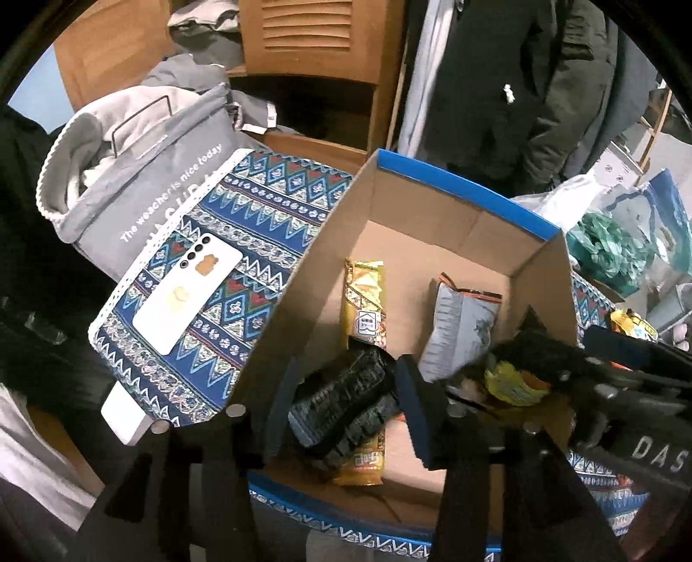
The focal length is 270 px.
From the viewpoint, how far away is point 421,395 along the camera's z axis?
86 millimetres

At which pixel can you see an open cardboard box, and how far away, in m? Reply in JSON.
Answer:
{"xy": [433, 208], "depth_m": 0.277}

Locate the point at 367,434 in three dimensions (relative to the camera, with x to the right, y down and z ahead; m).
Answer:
(0.017, 0.105, 0.176)

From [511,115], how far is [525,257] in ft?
1.088

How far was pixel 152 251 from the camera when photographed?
292 millimetres

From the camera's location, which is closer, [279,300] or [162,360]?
[279,300]

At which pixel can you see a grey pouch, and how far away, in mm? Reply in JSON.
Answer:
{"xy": [462, 328], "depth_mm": 227}

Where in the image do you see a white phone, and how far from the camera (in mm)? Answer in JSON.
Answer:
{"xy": [186, 294], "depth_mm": 274}

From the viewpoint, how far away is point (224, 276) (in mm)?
293

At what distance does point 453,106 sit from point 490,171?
16.0 cm

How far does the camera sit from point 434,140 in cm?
43.9

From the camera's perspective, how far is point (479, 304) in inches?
9.37

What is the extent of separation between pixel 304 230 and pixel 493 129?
0.430m

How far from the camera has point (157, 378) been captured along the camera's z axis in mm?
222

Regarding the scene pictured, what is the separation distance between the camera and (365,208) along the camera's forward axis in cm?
29.2

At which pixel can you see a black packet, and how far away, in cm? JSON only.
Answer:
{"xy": [342, 401], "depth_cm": 16.7}

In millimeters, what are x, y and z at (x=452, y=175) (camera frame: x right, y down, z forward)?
(108, -116, 232)

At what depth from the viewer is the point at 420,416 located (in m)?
0.080

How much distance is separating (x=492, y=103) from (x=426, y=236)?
0.333m

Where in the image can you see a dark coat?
[519, 86]

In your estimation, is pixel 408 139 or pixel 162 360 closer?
pixel 162 360

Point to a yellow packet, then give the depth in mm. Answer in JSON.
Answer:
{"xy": [515, 385], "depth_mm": 142}

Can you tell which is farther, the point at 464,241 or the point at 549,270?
the point at 464,241
